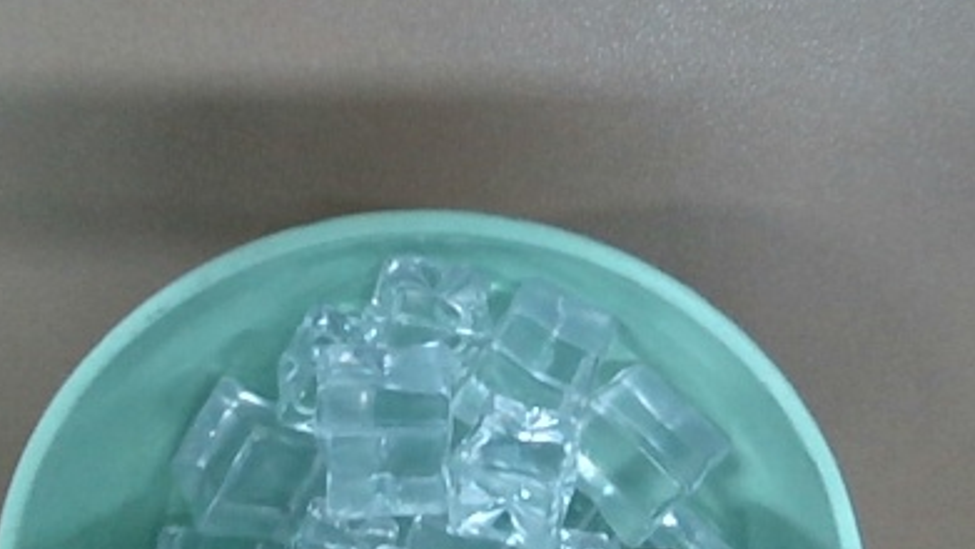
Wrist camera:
- grip width for the ice cube near 509,472: 0.9 inches
